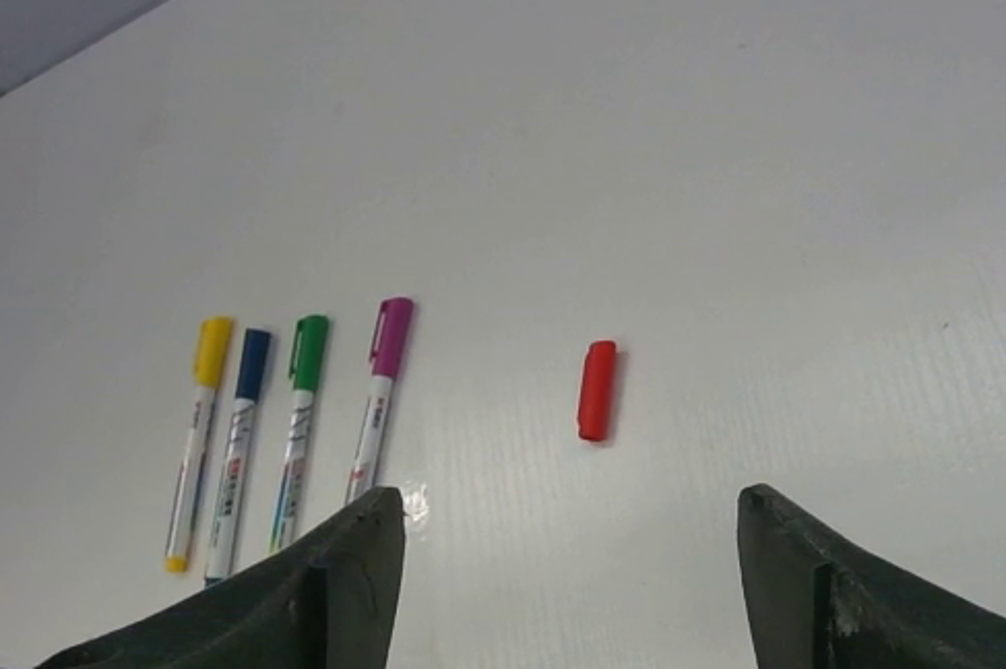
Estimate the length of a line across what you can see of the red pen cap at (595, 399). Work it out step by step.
Actual size ≈ 4.3 cm
Edges: (591, 441), (602, 340)
Size in pixels = √((602 − 591)² + (441 − 340)²) = 102 px
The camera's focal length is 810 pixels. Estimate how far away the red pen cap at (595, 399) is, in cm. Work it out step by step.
Distance from the camera = focal length × actual size ÷ size in pixels = 810 × 4.3 ÷ 102 = 34.1 cm
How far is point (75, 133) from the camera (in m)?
0.589
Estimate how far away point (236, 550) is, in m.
0.406
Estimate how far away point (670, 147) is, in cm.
36.7
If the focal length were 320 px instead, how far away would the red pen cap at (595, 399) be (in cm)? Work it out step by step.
Distance from the camera = focal length × actual size ÷ size in pixels = 320 × 4.3 ÷ 102 = 13.5 cm
